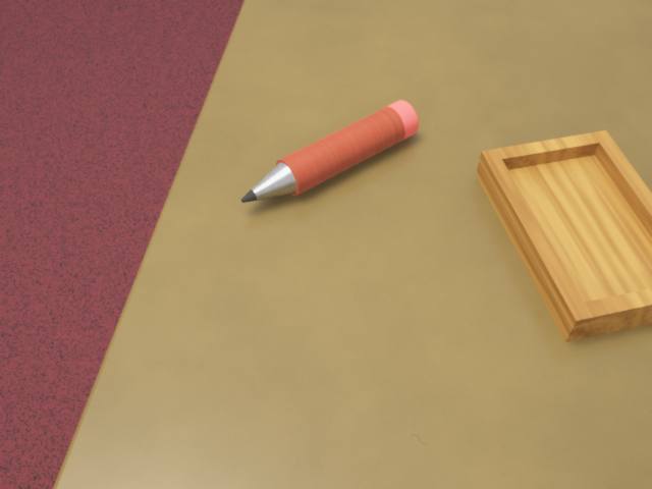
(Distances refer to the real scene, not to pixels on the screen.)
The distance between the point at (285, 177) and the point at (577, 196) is 132 millimetres.
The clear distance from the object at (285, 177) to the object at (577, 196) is 35 millimetres.
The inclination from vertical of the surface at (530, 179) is 90°.
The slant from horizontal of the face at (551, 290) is 90°.
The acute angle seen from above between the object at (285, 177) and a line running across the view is 37°.
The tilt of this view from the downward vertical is 40°.
